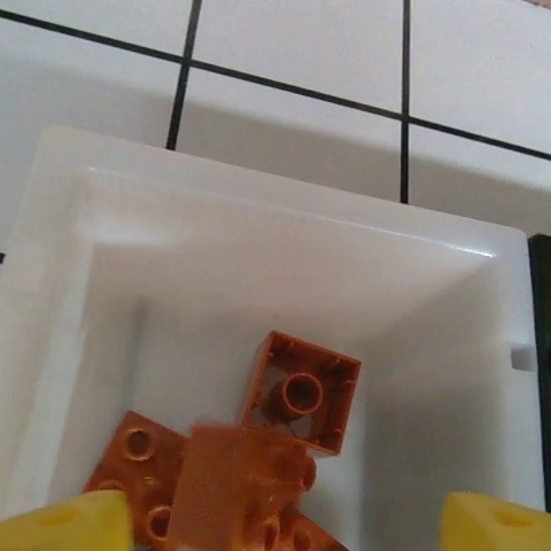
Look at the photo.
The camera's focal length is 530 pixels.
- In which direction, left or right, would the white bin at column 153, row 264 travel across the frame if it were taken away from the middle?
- Left
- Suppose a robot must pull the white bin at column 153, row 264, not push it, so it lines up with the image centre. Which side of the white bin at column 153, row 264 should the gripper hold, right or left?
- Right
